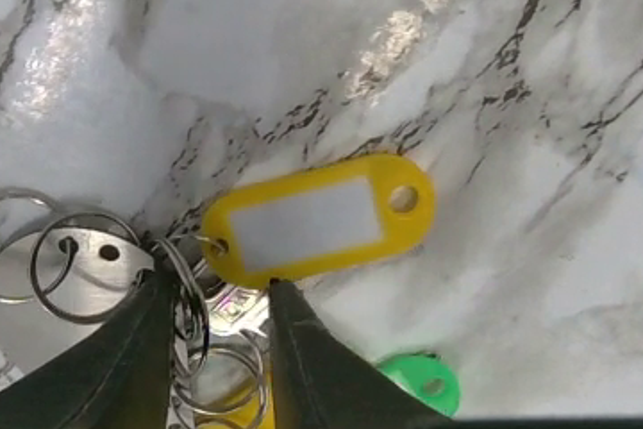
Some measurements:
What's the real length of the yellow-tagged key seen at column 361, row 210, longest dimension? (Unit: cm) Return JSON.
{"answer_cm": 5}
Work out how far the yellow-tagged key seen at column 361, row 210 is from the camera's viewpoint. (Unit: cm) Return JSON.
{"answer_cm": 15}
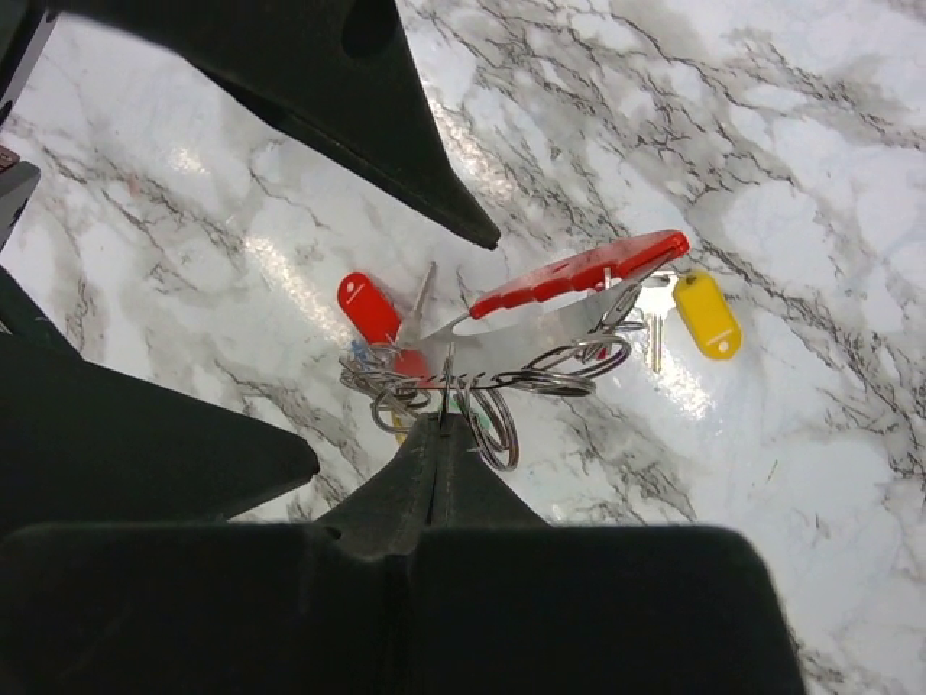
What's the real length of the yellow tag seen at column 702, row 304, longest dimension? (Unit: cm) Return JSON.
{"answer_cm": 5}
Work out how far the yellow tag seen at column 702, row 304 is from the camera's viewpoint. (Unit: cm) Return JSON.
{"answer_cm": 29}
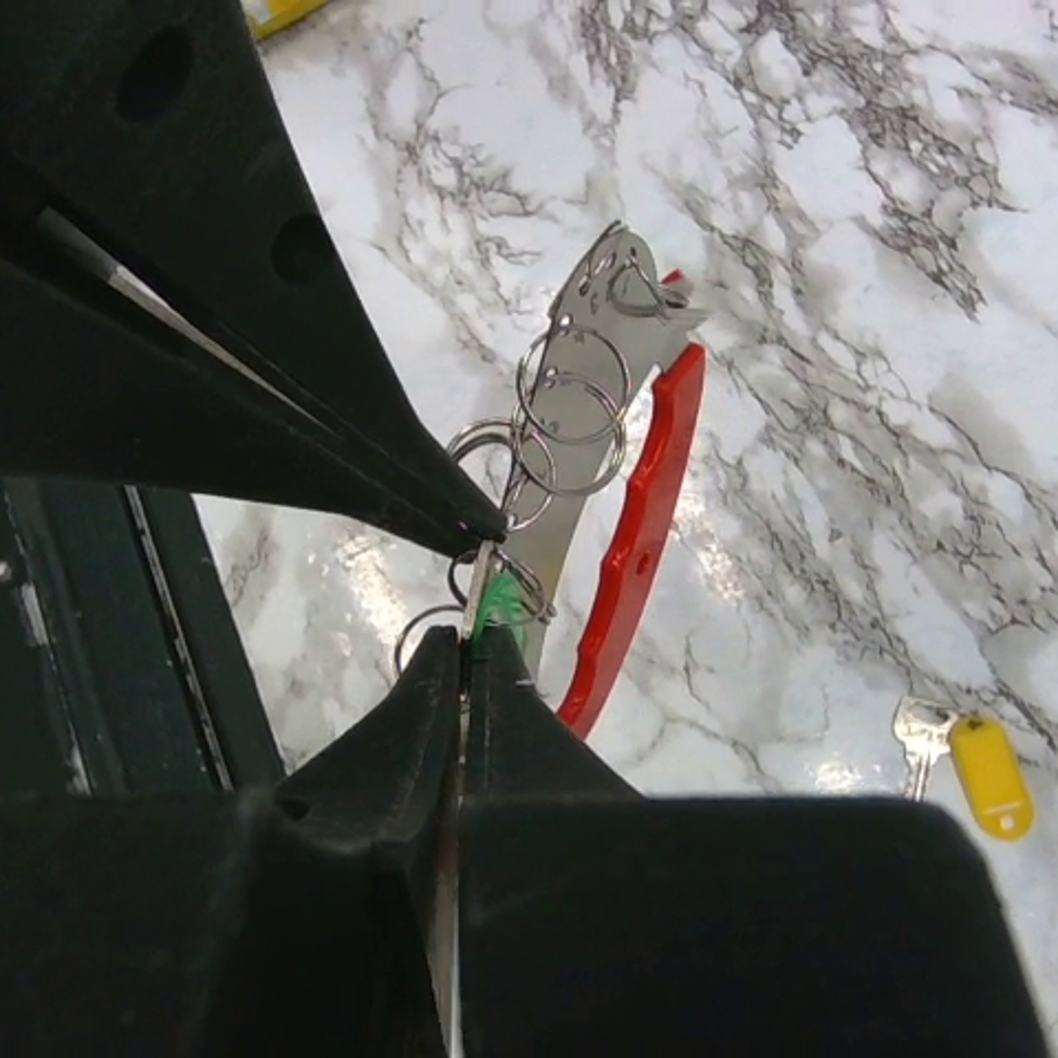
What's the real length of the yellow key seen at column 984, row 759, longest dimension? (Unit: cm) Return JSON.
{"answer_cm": 5}
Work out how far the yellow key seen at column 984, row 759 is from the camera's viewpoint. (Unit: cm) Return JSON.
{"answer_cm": 34}
